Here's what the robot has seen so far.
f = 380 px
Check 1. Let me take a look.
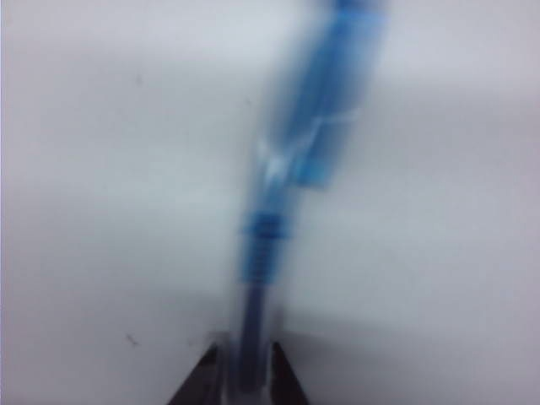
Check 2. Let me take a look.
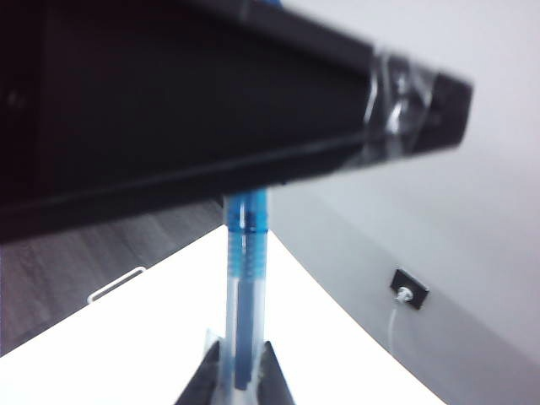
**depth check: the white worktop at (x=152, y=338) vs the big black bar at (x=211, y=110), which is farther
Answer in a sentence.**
Between the white worktop at (x=152, y=338) and the big black bar at (x=211, y=110), the more distant from the lens is the white worktop.

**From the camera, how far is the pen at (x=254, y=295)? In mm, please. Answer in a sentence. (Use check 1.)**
By my estimate, the pen at (x=254, y=295) is 98 millimeters from the camera.

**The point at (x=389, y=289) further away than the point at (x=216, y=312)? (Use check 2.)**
Yes

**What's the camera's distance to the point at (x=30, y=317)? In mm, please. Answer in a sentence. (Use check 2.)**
The distance from the camera to the point at (x=30, y=317) is 1189 millimeters.

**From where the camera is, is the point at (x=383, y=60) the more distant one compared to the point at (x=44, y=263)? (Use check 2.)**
No

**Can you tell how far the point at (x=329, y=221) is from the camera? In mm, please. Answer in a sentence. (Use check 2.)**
From the lens, the point at (x=329, y=221) is about 1052 millimeters away.

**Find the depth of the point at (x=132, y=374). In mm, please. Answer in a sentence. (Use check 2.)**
Relative to the camera, the point at (x=132, y=374) sits at a depth of 463 millimeters.

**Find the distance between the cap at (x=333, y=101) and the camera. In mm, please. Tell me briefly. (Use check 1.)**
The cap at (x=333, y=101) is at a depth of 90 millimeters.

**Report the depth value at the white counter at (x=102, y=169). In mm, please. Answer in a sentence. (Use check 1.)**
The white counter at (x=102, y=169) has a depth from the camera of 100 millimeters.

